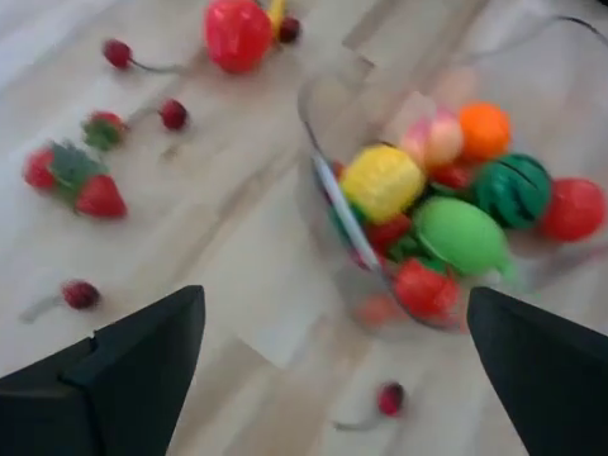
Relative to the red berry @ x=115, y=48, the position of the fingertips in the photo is lower.
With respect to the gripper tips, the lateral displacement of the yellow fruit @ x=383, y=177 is 4.4 cm right.
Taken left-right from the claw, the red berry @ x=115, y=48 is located 16.6 cm left.
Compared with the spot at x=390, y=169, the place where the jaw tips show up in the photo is lower.
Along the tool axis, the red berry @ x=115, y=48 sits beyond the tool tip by 27.4 cm.
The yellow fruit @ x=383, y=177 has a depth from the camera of 27.4 cm.
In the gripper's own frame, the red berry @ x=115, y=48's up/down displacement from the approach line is 8.3 cm up.
